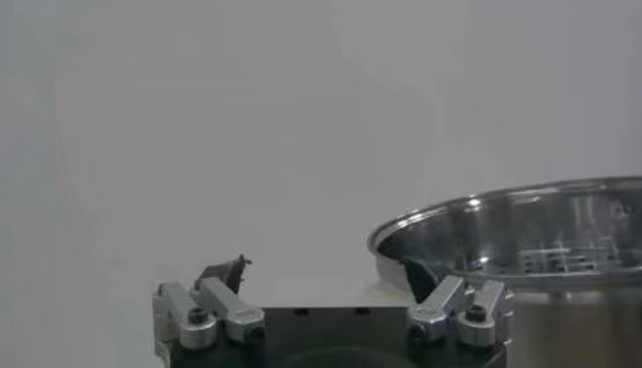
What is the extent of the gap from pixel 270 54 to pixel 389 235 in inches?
13.86

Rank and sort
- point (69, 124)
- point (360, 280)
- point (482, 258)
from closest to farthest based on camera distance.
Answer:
1. point (482, 258)
2. point (69, 124)
3. point (360, 280)

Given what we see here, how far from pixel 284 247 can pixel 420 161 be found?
25.6 centimetres

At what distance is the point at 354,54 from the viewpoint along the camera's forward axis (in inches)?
25.53

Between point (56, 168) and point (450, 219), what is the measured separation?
513mm

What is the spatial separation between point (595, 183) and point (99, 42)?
2.052ft

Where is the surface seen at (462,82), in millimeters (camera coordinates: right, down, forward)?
(231, -167, 700)

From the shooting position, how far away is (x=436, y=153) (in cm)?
69.4

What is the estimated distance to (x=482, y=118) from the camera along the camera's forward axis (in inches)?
28.07

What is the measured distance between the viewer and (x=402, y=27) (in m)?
0.67

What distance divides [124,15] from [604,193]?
619mm

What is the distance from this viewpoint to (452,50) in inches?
27.24

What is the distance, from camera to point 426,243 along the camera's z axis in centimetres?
42.6

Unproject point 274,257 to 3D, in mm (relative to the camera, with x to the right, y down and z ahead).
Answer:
(-71, 111, 638)

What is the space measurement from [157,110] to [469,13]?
52.0 centimetres

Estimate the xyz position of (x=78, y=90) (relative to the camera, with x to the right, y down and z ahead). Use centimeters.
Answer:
(-33.3, -12.9, 55.7)

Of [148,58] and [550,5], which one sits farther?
[550,5]

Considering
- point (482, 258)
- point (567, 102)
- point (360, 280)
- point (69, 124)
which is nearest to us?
point (482, 258)

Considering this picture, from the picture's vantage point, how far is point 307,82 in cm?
63.2

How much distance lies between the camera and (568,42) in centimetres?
75.3

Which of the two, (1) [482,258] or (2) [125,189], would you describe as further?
(2) [125,189]

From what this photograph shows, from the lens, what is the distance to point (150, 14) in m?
0.57

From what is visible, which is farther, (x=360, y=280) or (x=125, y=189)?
(x=360, y=280)
